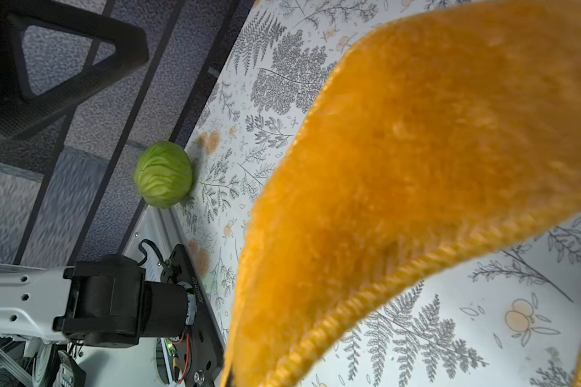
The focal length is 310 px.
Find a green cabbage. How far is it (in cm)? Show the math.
Pixel: (162, 176)
Endpoints: (138, 190), (188, 159)
Apparent size = sqrt((188 - 138)^2 + (190 - 159)^2) = 59 px
True size ≈ 8.7 cm
Depth = focal length * true size / apparent size = 310 * 8.7 / 59 = 45.7 cm
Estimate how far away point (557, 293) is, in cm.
15.4
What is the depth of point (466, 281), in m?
0.184
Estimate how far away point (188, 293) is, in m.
0.402
